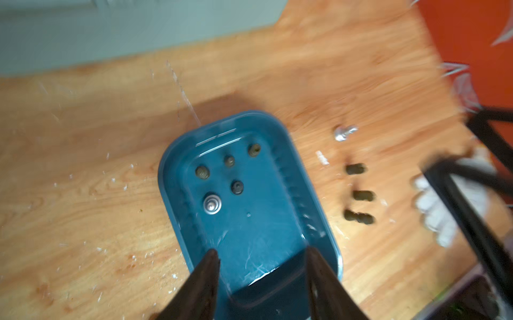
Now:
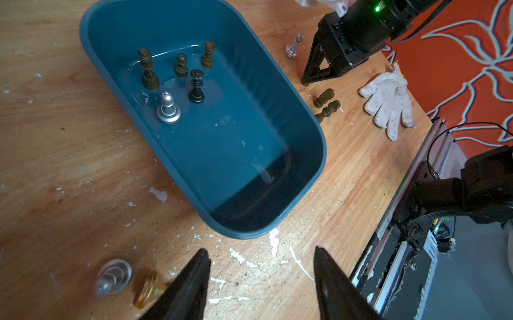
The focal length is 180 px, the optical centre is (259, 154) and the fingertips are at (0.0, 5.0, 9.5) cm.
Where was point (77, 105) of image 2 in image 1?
[152, 191]
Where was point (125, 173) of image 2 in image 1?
[174, 250]
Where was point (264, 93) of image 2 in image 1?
[297, 194]
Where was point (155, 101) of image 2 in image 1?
[203, 192]
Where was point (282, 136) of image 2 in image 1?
[304, 235]
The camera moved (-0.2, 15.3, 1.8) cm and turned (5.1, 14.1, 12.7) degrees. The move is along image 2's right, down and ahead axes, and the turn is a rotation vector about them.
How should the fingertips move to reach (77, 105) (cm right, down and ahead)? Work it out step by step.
Same point in image 1: (152, 191)
Lens distortion: small
Without the rotation = (152, 191) rotated by (-5.1, -14.1, -12.7) degrees = (92, 252)
Shift in y = 252 − 105 = 147 px
Pixels from centre = 252 − 154 = 98 px
Depth = (focal length × move down − pixels from centre × move ahead) ÷ shift = (180 × 15.3 − 98 × 1.8) ÷ 147 = (2754 − 176.4) ÷ 147 = 2577.6 ÷ 147 = 17.5 cm
Right of the camera ≈ -17.7 cm
Down from the camera ≈ -4.5 cm
Offset = (right, down, depth) − fingertips = (-17.7, -4.5, 17.5) − (0.0, 5.0, 9.5) = (-17.7, -9.5, 8.0) cm
Would the fingertips close on that exact spot? no
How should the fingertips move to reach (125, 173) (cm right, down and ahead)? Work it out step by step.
Same point in image 1: (174, 250)
Lens distortion: small
Without the rotation = (174, 250) rotated by (-5.1, -14.1, -12.7) degrees = (136, 315)
Shift in y = 315 − 173 = 142 px
Pixels from centre = 315 − 154 = 161 px
Depth = (focal length × move down − pixels from centre × move ahead) ÷ shift = (180 × 15.3 − 161 × 1.8) ÷ 142 = (2754 − 289.8) ÷ 142 = 2464.2 ÷ 142 = 17.4 cm
Right of the camera = (x − centre x) × depth ÷ focal length = (125 − 259) × 17.4 ÷ 180 = -13.0 cm
Down from the camera = (y − centre y) × depth ÷ focal length = (173 − 154) × 17.4 ÷ 180 = 1.8 cm
Offset = (right, down, depth) − fingertips = (-13.0, 1.8, 17.4) − (0.0, 5.0, 9.5) = (-13.0, -3.2, 7.9) cm
Would the fingertips close on that exact spot? no
